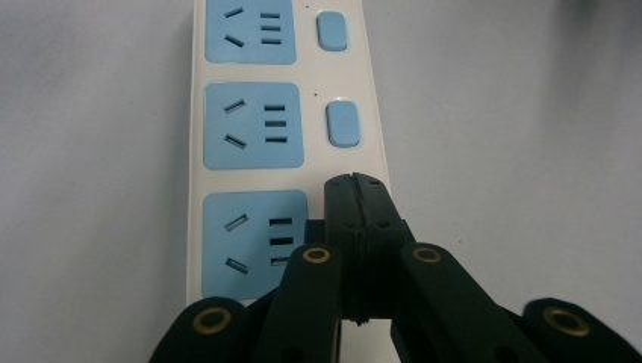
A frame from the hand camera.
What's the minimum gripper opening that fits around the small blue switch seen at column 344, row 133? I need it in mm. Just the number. 11
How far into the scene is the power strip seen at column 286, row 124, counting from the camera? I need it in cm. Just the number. 11.7
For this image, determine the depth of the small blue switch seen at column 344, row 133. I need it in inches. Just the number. 4.7
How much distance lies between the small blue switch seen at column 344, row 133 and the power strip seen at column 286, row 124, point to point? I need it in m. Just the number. 0.021
